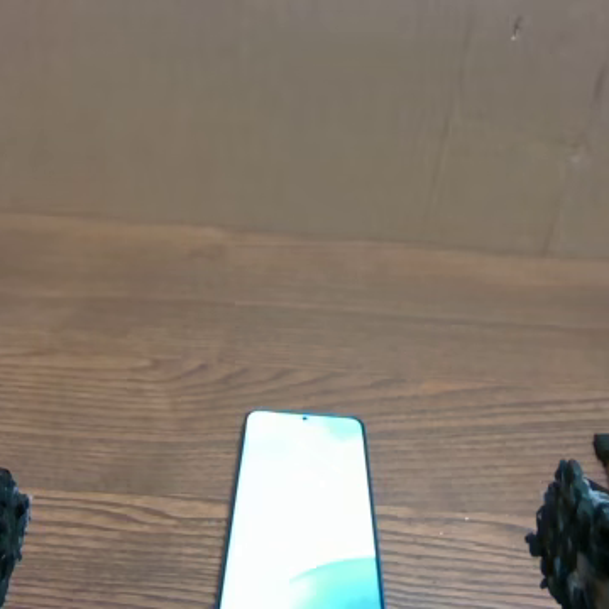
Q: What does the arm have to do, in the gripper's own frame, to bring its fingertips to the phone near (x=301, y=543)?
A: Right: 0.6 centimetres, down: 15.1 centimetres, forward: 12.0 centimetres
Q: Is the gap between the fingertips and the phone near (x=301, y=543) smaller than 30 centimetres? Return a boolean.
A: True
